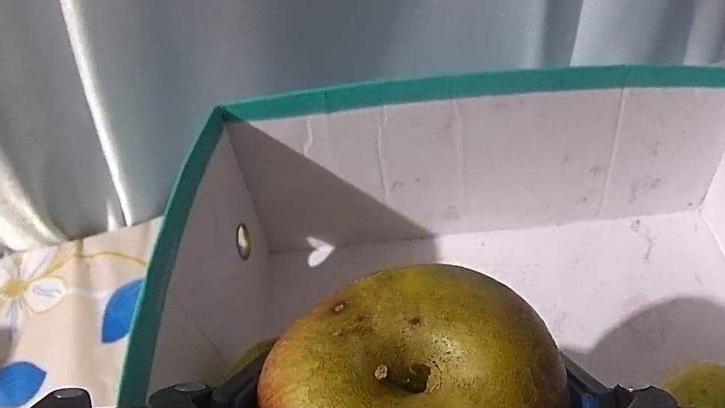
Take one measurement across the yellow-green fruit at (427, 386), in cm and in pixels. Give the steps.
Real span ≈ 6.1 cm
Edge pixels: (258, 386), (566, 386)
Span in the image = 566 - 258 = 308 px
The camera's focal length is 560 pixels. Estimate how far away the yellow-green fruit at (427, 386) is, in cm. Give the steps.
Depth = focal length * real span / span in the image = 560 * 6.1 / 308 = 11.1 cm
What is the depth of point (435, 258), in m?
0.319
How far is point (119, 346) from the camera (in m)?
0.287
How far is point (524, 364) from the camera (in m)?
0.103
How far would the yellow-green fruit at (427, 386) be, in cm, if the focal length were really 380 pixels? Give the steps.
Depth = focal length * real span / span in the image = 380 * 6.1 / 308 = 7.5 cm
